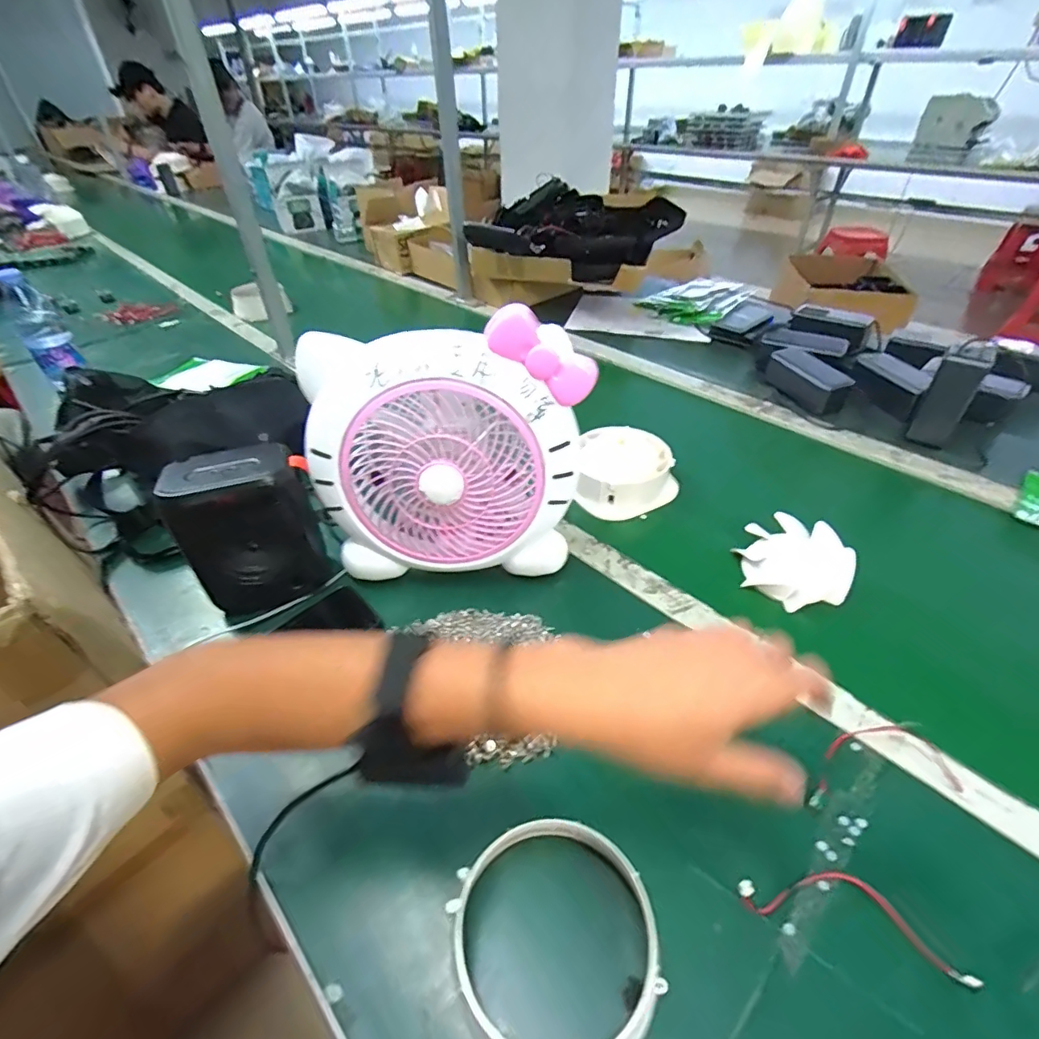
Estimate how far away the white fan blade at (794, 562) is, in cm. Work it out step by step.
Endpoints: (732, 551), (855, 551)
True size ≈ 13.5 cm
Apparent size = 855 - 732 = 123 px
Focal length ≈ 520 px
Depth = focal length · true size / apparent size = 520 · 13.5 / 123 = 57.1 cm
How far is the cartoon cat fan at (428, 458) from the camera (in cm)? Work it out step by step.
Endpoints: (295, 374), (598, 374)
True size ≈ 30.5 cm
Apparent size = 598 - 295 = 303 px
Depth = focal length · true size / apparent size = 520 · 30.5 / 303 = 52.3 cm
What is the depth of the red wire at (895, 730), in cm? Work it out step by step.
Endpoints: (805, 797), (960, 780)
True size ≈ 12.5 cm
Apparent size = √((960 - 805)² + (797 - 780)²) = 156 px
Depth = focal length · true size / apparent size = 520 · 12.5 / 156 = 41.7 cm
